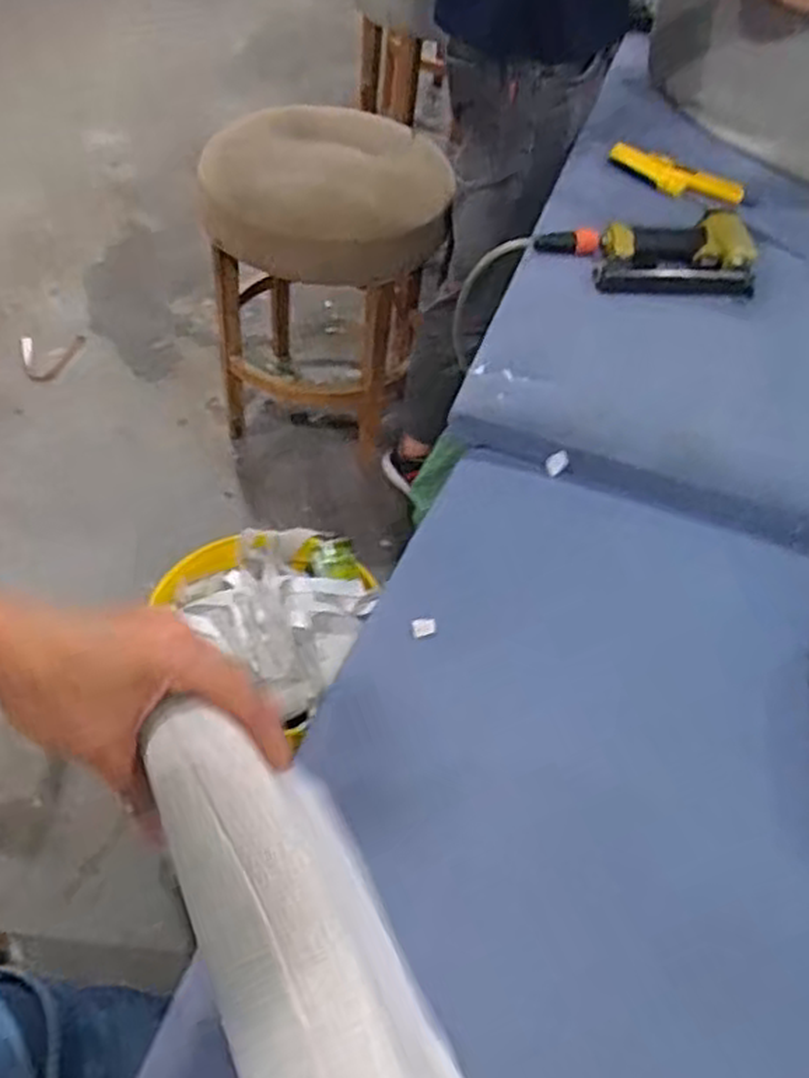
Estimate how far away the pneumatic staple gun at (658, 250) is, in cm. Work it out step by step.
Endpoints: (532, 248), (756, 253)
True size: about 25.7 cm
Apparent size = sqrt((756 - 532)^2 + (253 - 248)^2) = 224 px
Focal length: about 850 px
Distance from the camera = focal length * true size / apparent size = 850 * 25.7 / 224 = 97.5 cm
